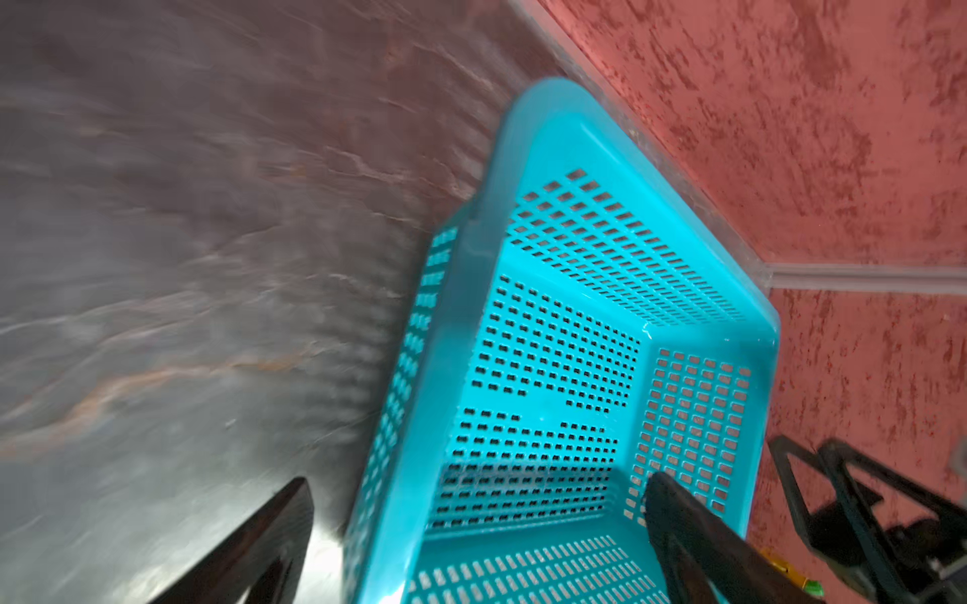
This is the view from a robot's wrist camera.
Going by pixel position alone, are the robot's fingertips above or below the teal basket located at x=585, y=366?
below
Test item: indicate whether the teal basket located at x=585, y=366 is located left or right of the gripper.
right
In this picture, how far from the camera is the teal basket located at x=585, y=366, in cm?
30.6
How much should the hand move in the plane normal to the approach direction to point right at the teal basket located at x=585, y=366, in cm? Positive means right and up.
[9.6, -10.1]
